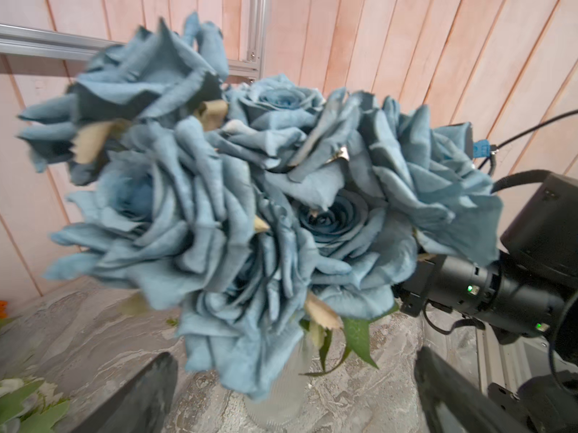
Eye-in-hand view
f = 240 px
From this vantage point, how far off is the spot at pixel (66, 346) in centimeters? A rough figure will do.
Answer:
38 cm.
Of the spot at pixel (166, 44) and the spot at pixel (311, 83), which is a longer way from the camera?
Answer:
The spot at pixel (311, 83).
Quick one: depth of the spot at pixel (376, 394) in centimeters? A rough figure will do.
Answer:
38 cm.
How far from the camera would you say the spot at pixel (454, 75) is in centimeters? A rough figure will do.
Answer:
49 cm.
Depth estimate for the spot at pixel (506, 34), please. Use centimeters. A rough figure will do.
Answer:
44 cm.
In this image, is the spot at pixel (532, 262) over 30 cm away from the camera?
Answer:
No.
